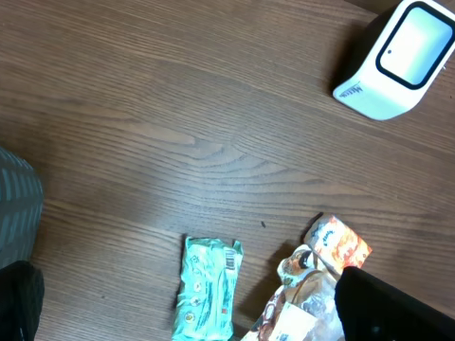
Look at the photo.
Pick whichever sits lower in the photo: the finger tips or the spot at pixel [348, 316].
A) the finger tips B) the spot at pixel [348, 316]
B) the spot at pixel [348, 316]
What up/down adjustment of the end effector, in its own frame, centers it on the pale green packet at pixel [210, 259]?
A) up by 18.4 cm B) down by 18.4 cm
B) down by 18.4 cm
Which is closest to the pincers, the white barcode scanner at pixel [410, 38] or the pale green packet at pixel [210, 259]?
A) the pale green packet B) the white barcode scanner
A) the pale green packet
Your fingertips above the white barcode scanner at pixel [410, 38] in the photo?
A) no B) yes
A) no
